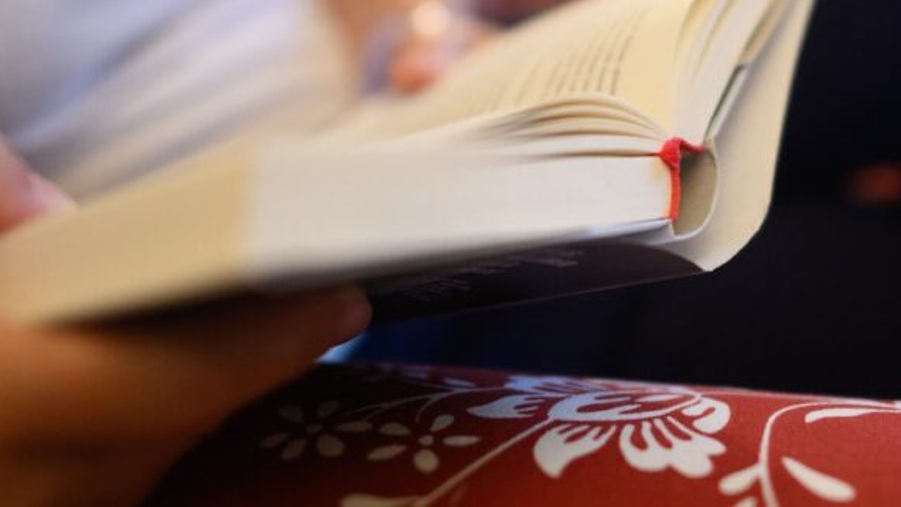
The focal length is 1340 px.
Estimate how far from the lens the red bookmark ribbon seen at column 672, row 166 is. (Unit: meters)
0.35 m

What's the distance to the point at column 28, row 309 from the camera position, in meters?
0.30 m

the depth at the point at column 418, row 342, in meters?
0.52 m

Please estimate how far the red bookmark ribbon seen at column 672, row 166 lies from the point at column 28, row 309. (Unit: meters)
0.16 m

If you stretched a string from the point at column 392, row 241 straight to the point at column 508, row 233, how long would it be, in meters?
0.03 m

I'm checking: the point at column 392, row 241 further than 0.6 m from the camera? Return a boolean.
false

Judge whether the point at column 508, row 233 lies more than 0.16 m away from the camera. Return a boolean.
true

